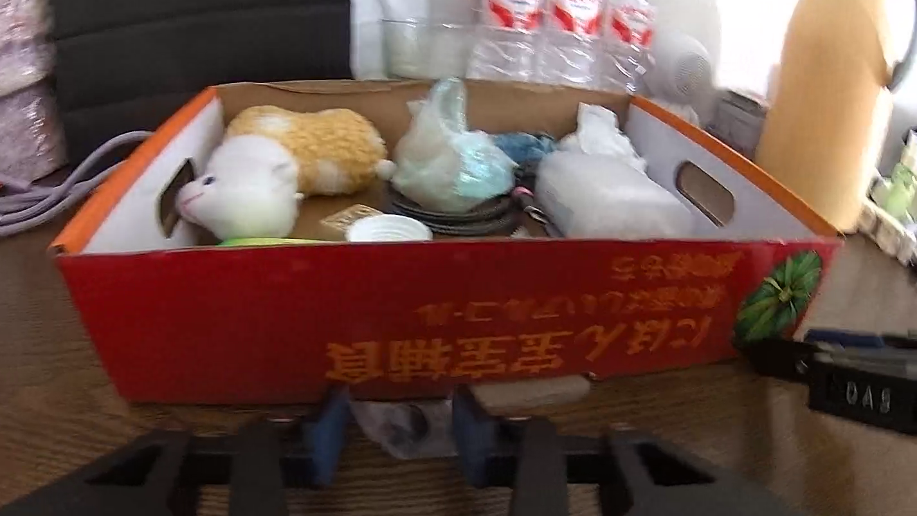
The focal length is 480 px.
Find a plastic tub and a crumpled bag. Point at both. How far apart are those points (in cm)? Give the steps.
Plastic tub: pixel (602, 195), depth ≈ 23.1 cm
Crumpled bag: pixel (448, 157), depth ≈ 25.0 cm
Gap across the image ≈ 8.2 cm
Depth gap = 25.0 − 23.1 = 1.9 cm
Distance = √(gap across the image² + depth gap²) = √(8.2² + 1.9²) = 8.4 cm
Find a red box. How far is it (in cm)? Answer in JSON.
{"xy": [377, 324], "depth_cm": 14.2}
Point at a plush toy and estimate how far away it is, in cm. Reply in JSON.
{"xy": [287, 163], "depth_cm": 24.2}
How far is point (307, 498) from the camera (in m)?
0.138
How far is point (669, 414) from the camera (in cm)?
16.5
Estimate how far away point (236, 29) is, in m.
0.307
